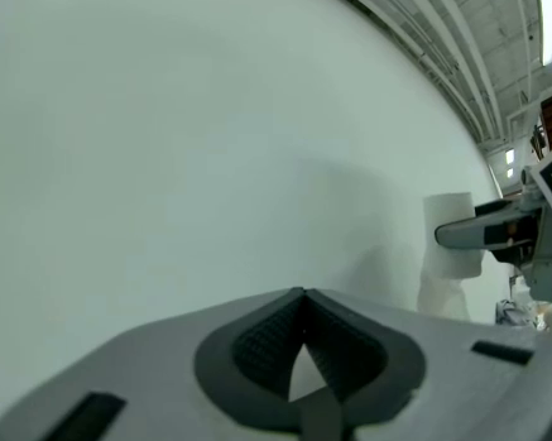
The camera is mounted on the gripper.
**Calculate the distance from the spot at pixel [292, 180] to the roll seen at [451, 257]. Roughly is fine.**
201 mm.

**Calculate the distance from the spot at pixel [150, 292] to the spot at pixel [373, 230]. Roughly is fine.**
246 mm.

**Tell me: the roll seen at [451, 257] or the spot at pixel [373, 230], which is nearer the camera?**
The roll seen at [451, 257].

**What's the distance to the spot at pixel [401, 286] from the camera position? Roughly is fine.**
237 mm.

